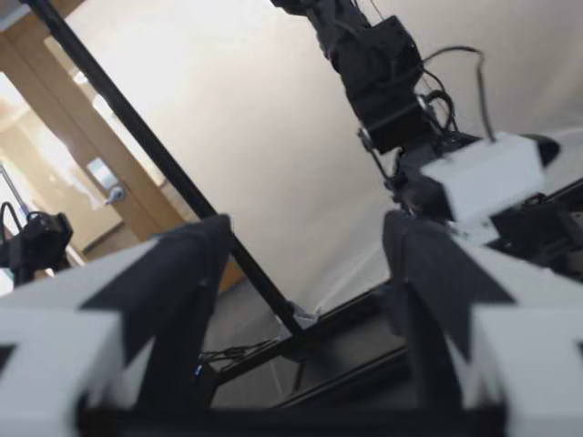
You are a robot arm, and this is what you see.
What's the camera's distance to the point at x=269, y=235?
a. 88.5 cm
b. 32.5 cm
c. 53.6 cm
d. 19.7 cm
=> a
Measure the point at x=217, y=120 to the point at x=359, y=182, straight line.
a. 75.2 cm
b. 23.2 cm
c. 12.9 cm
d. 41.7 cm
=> b
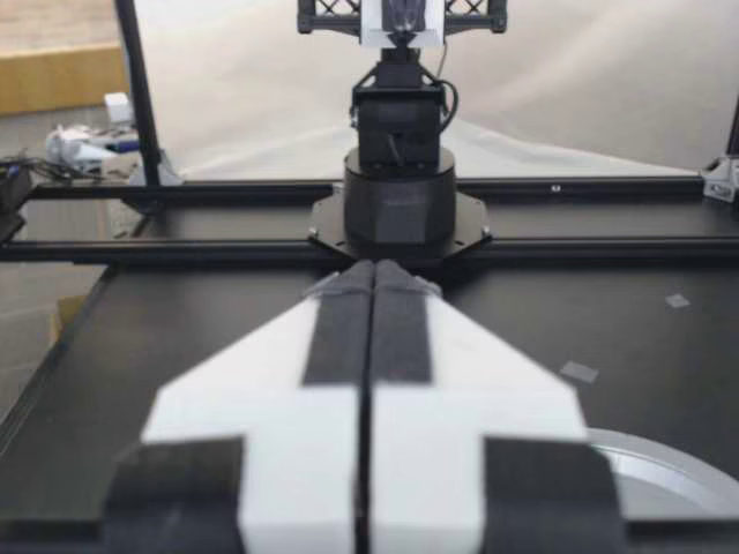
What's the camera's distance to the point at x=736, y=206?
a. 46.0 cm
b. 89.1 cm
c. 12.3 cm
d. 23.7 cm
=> b
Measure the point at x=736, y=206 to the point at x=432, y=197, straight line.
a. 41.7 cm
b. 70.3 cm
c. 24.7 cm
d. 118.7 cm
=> a
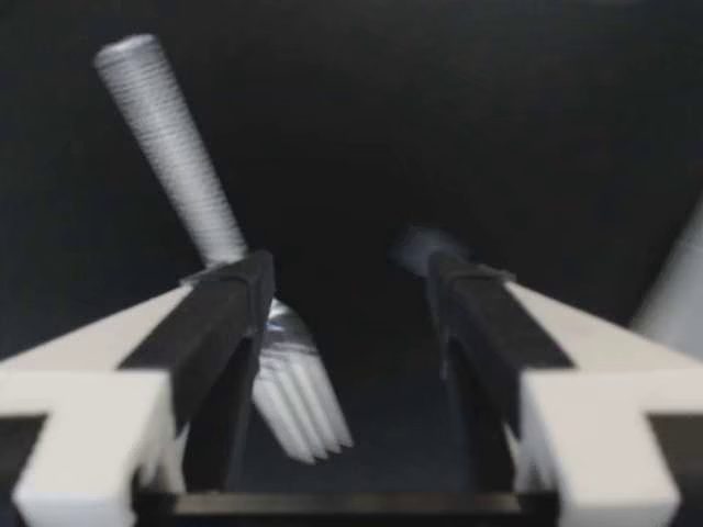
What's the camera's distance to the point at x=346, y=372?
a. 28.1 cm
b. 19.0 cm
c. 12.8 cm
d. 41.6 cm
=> a
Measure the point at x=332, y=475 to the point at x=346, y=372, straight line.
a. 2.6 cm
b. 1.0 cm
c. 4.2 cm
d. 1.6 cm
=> c
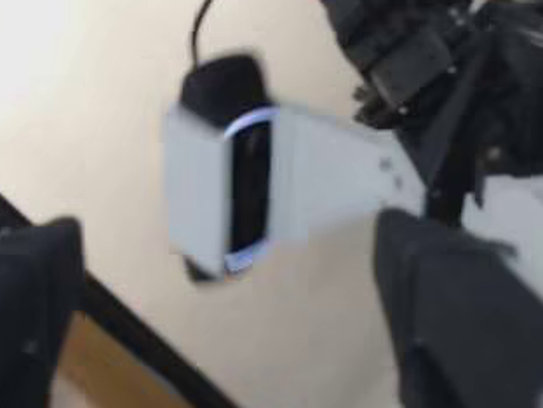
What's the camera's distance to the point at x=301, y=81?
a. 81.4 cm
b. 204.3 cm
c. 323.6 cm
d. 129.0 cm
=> a
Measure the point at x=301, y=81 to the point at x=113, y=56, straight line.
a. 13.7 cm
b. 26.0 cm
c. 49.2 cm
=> a
